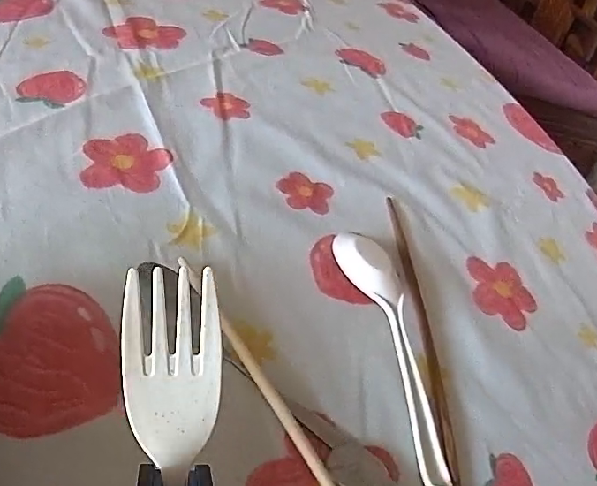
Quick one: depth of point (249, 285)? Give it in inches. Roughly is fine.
I'd say 11 in.

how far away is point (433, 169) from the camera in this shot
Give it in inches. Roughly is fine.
Its depth is about 16 in.

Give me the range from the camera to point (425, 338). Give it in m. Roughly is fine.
0.28 m from the camera.

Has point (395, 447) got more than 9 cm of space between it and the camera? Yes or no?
Yes

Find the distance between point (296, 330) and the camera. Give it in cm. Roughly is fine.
Close to 26 cm.

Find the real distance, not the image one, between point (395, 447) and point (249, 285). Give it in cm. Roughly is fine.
About 11 cm, straight-line.

